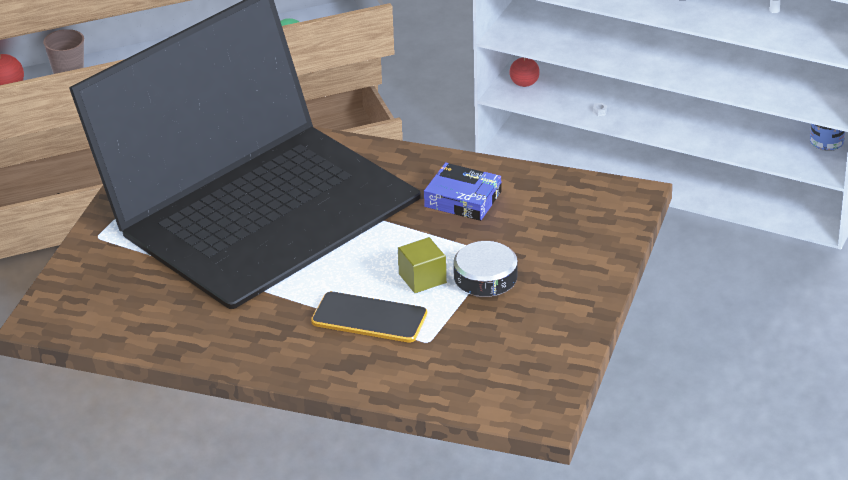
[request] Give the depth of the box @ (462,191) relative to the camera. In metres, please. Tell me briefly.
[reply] Approximately 3.19 m.
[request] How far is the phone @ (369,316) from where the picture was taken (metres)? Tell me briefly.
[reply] Looks like 3.01 m.
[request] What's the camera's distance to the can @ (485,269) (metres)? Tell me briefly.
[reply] 3.04 m, roughly.
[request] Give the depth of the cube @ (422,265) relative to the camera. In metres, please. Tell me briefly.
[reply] Estimated at 3.03 m.
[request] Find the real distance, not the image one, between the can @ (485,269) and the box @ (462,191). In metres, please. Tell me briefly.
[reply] approx 0.19 m
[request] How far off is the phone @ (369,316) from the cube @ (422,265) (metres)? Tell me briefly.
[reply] Straight line: 0.10 m.
